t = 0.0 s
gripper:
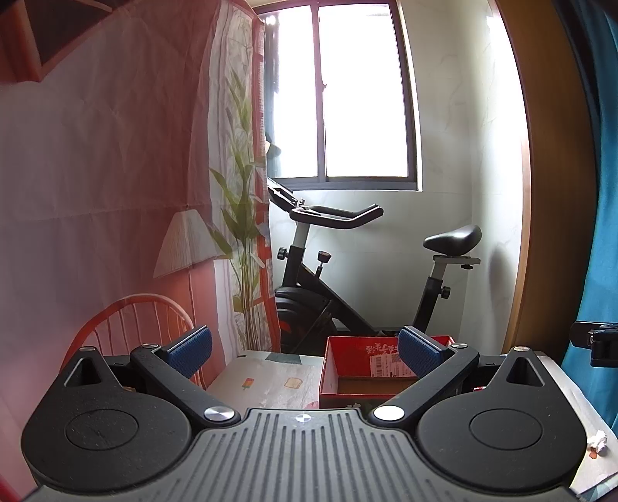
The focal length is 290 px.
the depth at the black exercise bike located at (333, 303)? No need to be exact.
Maybe 118cm.

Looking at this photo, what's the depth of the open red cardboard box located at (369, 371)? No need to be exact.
About 66cm from the camera.

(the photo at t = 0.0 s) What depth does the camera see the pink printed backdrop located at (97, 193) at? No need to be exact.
It's roughly 33cm from the lens.

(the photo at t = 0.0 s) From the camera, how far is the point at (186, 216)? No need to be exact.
The point at (186, 216) sits about 57cm away.

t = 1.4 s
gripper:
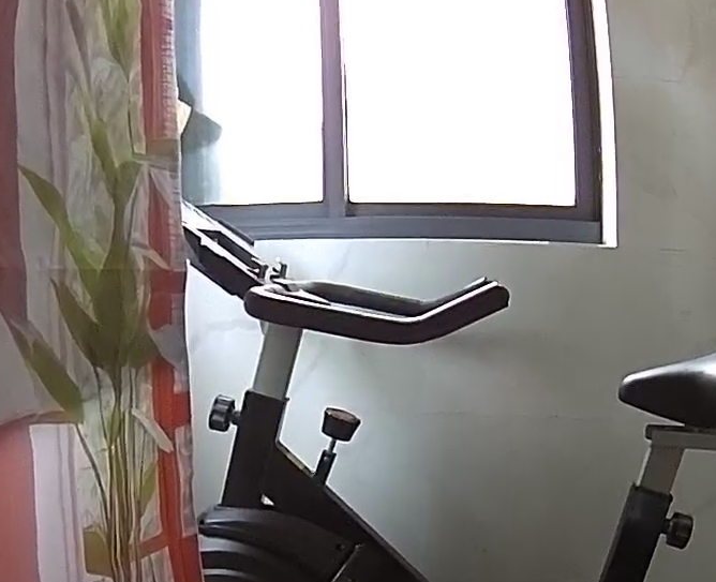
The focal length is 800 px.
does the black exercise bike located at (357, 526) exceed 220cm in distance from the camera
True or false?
False.

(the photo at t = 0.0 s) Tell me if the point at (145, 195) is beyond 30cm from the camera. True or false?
True.

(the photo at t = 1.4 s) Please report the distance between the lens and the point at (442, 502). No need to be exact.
139cm.

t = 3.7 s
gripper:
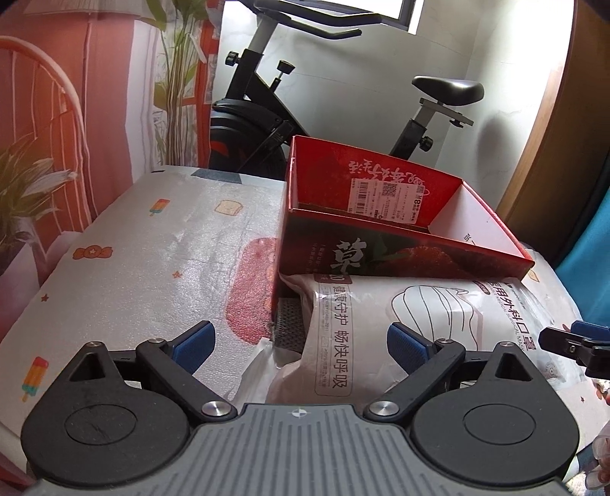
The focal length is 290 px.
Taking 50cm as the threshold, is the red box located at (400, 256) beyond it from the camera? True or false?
False.

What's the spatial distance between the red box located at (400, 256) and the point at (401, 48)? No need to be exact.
About 107cm.

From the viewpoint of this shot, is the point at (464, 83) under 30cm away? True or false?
False.

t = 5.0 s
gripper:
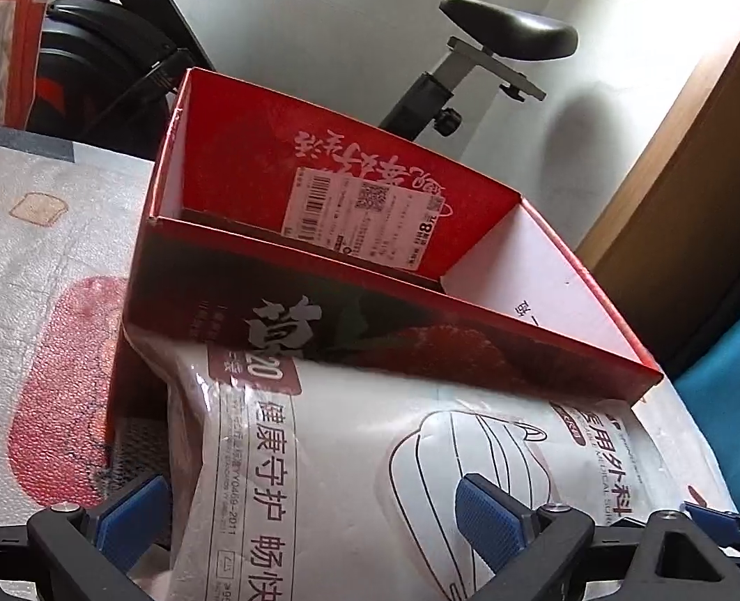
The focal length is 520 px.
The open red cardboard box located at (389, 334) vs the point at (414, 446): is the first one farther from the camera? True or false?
True.

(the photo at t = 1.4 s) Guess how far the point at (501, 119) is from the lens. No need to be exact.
153cm.

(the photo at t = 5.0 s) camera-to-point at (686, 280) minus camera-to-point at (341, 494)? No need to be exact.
The point at (686, 280) sits 63cm further back.

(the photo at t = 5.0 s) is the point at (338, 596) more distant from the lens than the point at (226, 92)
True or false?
False.

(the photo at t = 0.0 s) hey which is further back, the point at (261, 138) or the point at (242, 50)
Looks like the point at (261, 138).

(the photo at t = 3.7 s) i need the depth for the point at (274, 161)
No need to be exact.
Around 91cm.

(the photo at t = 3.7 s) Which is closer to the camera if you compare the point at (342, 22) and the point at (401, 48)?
The point at (342, 22) is closest.

